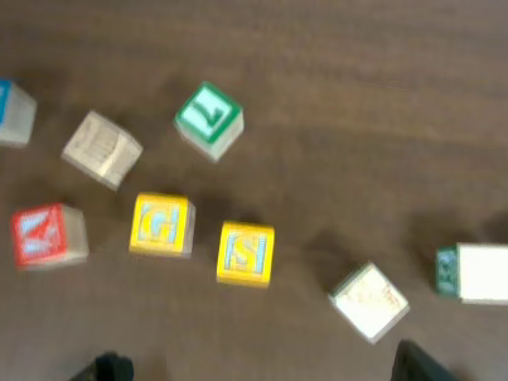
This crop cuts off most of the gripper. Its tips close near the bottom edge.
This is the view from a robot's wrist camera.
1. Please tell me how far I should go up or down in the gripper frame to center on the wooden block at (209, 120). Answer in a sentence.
For the arm to point straight at the wooden block at (209, 120), its up/down shift in the gripper's own frame is 0.8 inches up.
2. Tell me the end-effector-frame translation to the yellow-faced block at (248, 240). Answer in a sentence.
In the gripper's frame, the offset from the fingertips to the yellow-faced block at (248, 240) is 0.1 inches to the right, 1.5 inches down and 5.5 inches forward.
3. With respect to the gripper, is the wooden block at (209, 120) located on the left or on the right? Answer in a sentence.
Horizontally, the wooden block at (209, 120) is offset from the gripper to the left.
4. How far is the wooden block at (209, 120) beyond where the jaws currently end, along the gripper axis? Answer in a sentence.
Ignoring sideways offset, the wooden block at (209, 120) is ahead of the fingertips along the tool axis by 7.2 inches.
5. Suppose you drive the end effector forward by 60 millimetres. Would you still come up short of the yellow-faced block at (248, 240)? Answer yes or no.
Yes
